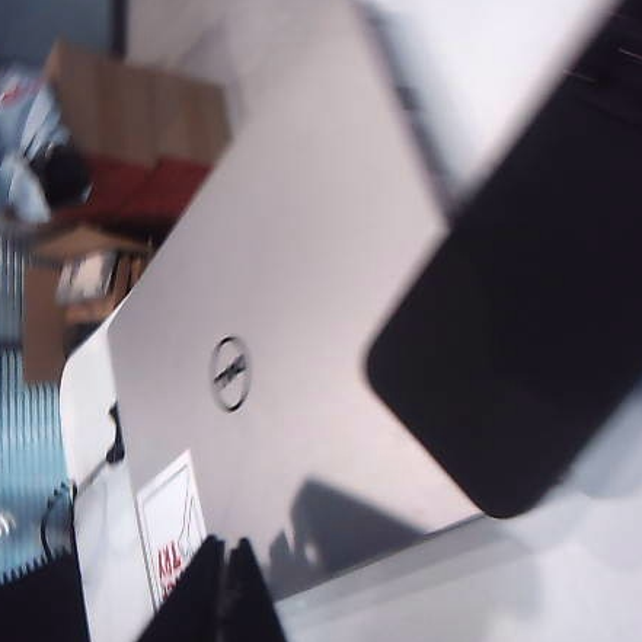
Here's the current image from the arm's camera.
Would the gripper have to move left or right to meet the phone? Right
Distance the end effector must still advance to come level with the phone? 4.5 inches
